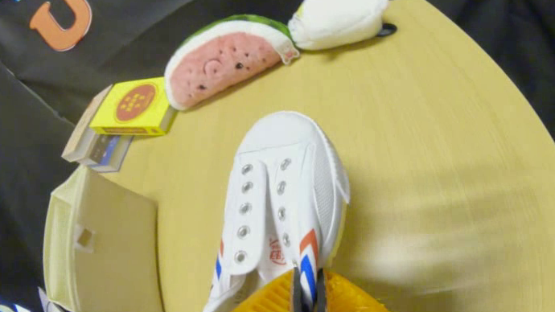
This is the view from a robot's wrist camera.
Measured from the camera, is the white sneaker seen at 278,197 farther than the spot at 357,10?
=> nope
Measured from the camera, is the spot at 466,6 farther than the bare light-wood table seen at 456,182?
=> yep
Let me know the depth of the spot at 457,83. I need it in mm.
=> 297 mm
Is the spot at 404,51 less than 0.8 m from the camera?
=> yep
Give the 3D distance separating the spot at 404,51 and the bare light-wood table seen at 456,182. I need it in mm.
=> 297 mm
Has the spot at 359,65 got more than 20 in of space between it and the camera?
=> nope
